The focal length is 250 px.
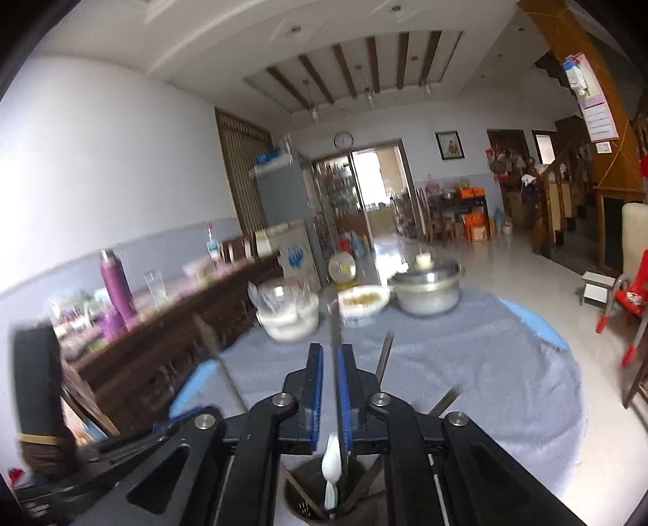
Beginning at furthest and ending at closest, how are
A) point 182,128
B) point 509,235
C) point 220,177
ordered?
point 509,235 → point 220,177 → point 182,128

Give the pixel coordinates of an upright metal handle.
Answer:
[335, 331]

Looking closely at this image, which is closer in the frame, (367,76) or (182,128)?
(182,128)

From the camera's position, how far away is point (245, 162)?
10.080ft

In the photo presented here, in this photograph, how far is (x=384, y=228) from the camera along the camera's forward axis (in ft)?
16.340

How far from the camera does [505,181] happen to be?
12.575 feet

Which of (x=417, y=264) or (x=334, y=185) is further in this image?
(x=334, y=185)

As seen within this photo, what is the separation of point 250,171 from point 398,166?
282.3 cm

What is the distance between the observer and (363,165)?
15.329 ft

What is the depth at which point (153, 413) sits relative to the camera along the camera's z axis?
0.402 m

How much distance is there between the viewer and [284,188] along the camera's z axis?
312.7 centimetres

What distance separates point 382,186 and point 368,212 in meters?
0.614

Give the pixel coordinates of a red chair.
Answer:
(633, 299)

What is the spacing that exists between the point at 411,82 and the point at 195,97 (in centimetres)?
320.9

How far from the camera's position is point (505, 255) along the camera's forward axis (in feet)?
8.545

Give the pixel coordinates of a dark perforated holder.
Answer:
[310,499]

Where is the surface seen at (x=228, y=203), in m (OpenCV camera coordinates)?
(-1.044, -0.669, 2.587)

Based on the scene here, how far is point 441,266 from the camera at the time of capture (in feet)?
1.993

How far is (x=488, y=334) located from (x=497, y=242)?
145.32 inches

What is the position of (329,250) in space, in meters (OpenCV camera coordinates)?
(0.083, -0.181, 3.662)

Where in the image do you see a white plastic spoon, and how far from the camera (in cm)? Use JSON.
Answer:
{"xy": [331, 466], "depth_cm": 16.5}
